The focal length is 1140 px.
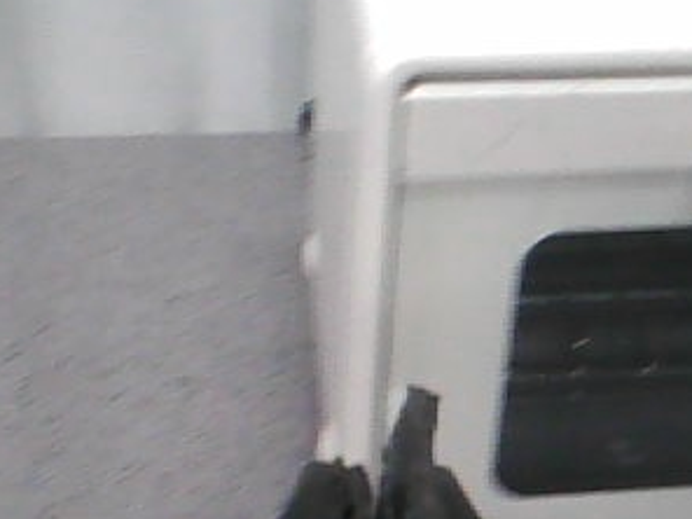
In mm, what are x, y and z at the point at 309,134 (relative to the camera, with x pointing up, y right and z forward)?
(75, -22, 693)

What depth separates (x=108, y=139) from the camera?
2.258ft

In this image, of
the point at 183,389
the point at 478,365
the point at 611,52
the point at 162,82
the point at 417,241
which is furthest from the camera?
the point at 162,82

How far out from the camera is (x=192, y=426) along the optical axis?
0.461m

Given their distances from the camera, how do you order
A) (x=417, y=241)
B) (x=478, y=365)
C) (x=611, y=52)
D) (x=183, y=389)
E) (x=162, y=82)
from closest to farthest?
(x=611, y=52) < (x=417, y=241) < (x=478, y=365) < (x=183, y=389) < (x=162, y=82)

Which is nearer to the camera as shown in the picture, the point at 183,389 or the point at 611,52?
the point at 611,52

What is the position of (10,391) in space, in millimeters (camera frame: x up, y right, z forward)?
(-55, -138, 480)

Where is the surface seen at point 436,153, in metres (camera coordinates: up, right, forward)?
(0.025, 0.021, 0.269)

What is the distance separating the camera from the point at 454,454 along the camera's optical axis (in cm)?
32.8

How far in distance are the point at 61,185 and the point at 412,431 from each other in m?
0.539

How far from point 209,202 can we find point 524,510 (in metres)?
0.331

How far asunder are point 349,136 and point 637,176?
0.251 feet

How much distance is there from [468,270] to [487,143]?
3.8cm

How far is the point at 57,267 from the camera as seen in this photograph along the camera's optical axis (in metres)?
0.565

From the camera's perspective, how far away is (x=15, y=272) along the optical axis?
561mm

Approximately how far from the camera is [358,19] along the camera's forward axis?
0.287 m

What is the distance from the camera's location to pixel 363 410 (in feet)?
1.033

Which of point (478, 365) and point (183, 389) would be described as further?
point (183, 389)

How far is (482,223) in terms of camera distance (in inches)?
11.12

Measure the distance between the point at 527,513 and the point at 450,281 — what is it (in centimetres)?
8.7

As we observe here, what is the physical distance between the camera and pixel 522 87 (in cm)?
26.1

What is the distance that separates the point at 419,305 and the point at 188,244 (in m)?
0.305
